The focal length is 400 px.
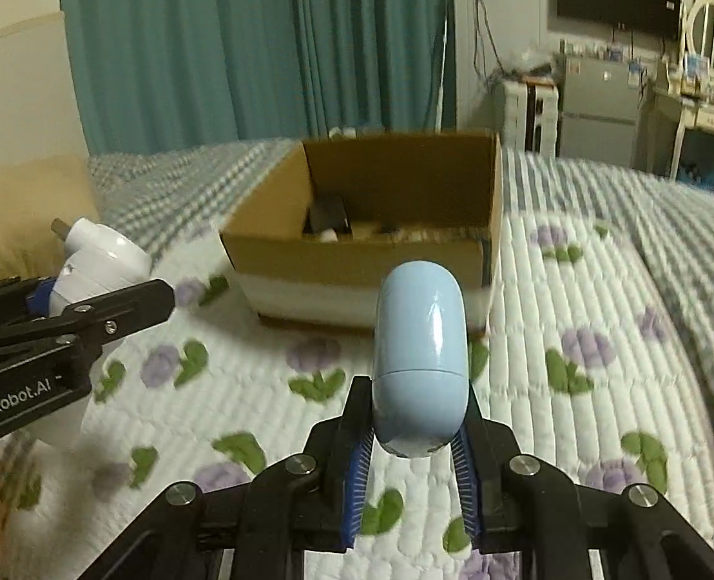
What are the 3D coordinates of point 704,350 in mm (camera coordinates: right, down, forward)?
(267, 49, 219)

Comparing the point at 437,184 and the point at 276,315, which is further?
the point at 437,184

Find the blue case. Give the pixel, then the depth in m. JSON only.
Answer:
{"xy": [420, 363], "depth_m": 0.082}

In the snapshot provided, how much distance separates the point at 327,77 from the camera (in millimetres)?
2169

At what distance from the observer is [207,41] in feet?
4.269

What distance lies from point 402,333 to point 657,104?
7.637 ft

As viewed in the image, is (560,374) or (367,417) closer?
(367,417)

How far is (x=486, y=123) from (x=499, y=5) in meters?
0.708

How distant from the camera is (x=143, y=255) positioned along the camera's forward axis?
160 mm

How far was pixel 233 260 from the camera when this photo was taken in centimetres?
32.3

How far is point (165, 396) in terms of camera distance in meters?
0.309

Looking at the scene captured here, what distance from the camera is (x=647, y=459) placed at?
19.0 centimetres

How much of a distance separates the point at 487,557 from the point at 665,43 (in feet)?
8.154

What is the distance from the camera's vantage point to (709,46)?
1206 mm

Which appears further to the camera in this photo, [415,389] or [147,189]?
[147,189]

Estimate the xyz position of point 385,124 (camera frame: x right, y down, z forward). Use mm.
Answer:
(152, -992, 2249)

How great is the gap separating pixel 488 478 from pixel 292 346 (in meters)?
0.295

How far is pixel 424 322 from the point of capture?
86 mm
